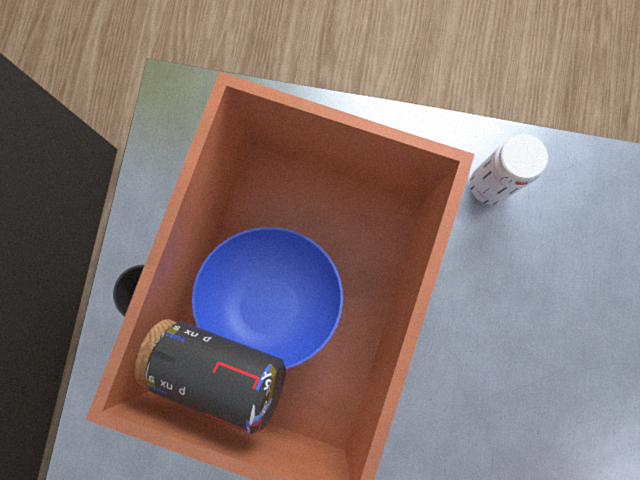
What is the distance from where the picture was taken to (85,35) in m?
1.58

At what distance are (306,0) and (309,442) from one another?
4.239ft

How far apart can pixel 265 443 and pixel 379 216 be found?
355mm

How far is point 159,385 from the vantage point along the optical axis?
58.5 centimetres

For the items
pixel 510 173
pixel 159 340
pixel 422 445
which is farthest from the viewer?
pixel 422 445

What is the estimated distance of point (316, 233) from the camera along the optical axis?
81.2 cm

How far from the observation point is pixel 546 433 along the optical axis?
77.4 centimetres

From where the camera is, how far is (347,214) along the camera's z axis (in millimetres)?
816

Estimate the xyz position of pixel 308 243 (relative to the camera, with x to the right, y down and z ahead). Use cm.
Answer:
(-1.5, 0.5, 72.2)

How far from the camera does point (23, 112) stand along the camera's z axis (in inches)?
42.31

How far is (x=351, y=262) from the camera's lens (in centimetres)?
80.6

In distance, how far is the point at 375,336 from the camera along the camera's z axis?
0.79 meters

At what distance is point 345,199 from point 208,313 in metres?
0.27

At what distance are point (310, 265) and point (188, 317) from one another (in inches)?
8.01

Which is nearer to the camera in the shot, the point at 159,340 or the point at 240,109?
the point at 159,340

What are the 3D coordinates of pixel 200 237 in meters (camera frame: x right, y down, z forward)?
(-0.157, -0.003, 0.720)

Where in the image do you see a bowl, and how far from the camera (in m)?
(270, 293), 0.735 m

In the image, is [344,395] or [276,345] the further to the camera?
[344,395]
